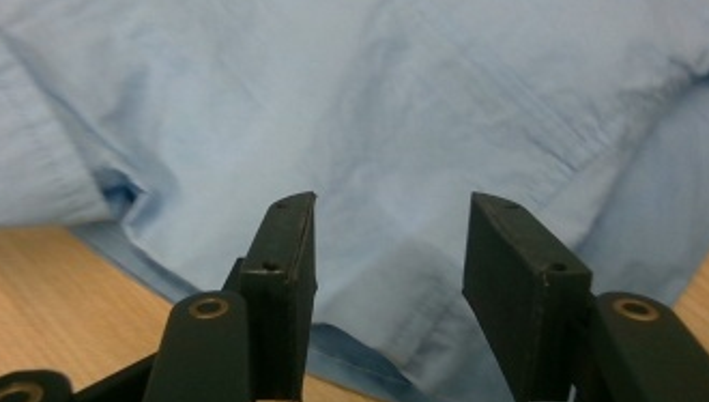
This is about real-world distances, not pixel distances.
Pixel column 548, row 269 and pixel column 574, row 173 sit about 0.087 meters from each other.
Pixel column 355, row 136 and pixel column 389, row 39 sit about 0.040 meters from each other.
Pixel column 684, row 22 and pixel column 18, row 192 sit about 0.211 meters from each other.
